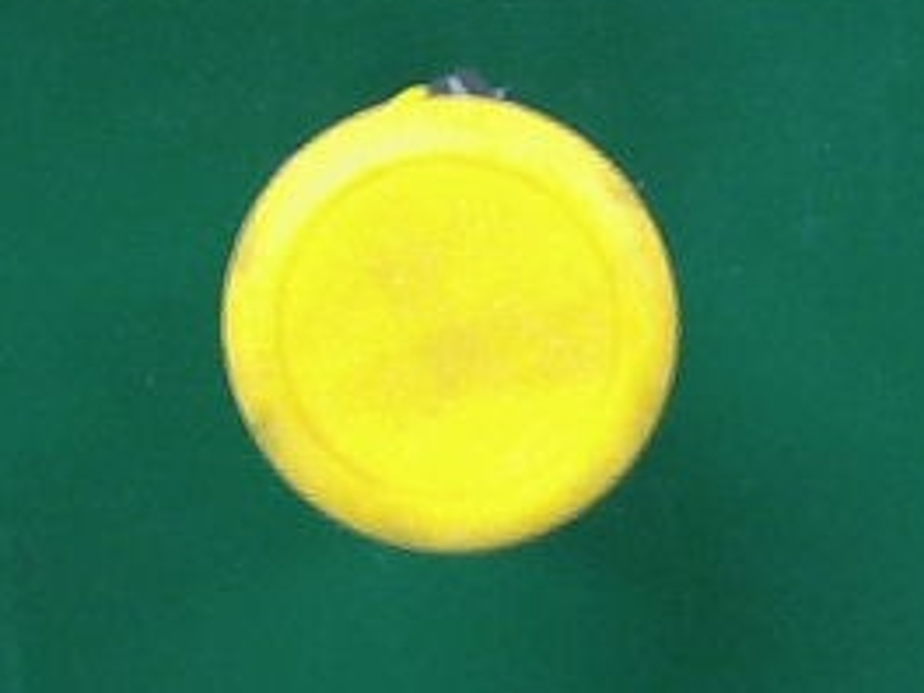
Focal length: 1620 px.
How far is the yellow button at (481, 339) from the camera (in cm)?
16.3
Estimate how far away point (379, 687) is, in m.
0.212
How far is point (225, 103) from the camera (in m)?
0.199
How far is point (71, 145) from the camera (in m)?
0.199
